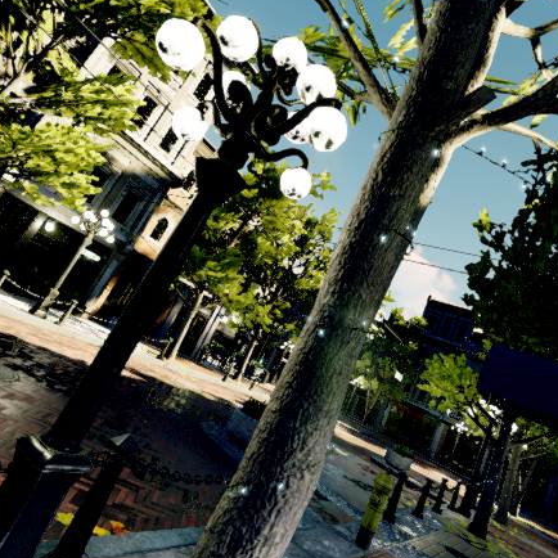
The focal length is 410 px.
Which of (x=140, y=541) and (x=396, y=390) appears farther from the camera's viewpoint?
(x=396, y=390)

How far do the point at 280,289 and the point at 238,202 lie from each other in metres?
7.43

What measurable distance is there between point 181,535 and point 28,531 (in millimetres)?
2073

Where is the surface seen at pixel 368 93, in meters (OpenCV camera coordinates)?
(0.87, -1.79, 3.78)

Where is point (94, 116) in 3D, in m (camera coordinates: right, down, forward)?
(-5.30, -4.80, 12.47)

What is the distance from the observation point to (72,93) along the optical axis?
12.2 m

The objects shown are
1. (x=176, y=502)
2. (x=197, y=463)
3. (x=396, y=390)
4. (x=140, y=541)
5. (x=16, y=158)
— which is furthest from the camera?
(x=396, y=390)

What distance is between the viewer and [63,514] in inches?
149

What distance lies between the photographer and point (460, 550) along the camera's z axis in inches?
315

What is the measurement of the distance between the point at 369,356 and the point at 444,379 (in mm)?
27540

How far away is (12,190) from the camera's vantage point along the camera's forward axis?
15.1m

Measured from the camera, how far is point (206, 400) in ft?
42.2

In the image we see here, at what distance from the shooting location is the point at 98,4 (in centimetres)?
980

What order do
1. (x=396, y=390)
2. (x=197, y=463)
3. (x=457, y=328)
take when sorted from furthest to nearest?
(x=457, y=328) > (x=396, y=390) > (x=197, y=463)

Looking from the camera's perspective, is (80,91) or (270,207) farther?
(270,207)

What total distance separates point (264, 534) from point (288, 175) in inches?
89.1

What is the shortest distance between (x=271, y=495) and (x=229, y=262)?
1499 cm

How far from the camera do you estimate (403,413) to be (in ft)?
128

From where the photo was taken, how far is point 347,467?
12.4 m

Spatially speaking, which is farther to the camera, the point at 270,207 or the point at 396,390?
the point at 396,390

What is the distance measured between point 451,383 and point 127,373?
8.80 meters

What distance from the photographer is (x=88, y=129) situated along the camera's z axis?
39.4ft

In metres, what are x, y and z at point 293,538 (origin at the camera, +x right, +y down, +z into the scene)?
(0.21, 3.00, 5.00)
